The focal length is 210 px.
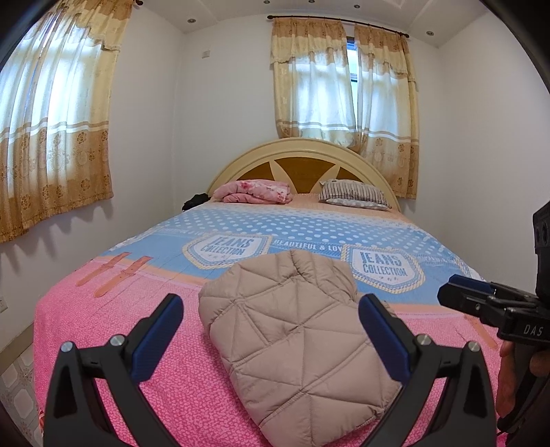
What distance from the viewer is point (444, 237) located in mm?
1733

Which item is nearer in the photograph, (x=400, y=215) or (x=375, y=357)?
(x=375, y=357)

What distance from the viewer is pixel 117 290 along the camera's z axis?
44.8 cm

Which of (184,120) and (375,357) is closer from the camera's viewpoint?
(375,357)

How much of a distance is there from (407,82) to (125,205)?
288.0cm

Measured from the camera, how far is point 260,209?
1.346 metres

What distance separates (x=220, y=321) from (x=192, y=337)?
13.3 centimetres

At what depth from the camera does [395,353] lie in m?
0.062

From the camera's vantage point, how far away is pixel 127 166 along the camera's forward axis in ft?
4.764

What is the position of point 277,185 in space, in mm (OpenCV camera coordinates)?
(64, -363, 1550)

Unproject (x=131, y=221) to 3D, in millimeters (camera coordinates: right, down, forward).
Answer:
(-1222, -115, 1601)

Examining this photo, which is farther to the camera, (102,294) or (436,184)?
(436,184)

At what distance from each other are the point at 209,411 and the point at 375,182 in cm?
201.9

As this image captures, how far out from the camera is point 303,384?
177 mm

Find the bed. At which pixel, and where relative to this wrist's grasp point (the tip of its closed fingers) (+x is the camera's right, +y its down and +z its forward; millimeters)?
(102, 309), offset (-397, 146, 235)

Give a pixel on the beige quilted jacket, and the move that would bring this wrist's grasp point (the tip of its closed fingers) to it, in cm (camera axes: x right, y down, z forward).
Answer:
[292, 326], offset (3.2, 8.6, 12.7)

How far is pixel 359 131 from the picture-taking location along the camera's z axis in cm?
166.6

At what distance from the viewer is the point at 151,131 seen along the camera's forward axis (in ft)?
5.433

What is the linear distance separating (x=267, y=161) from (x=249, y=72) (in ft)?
3.299
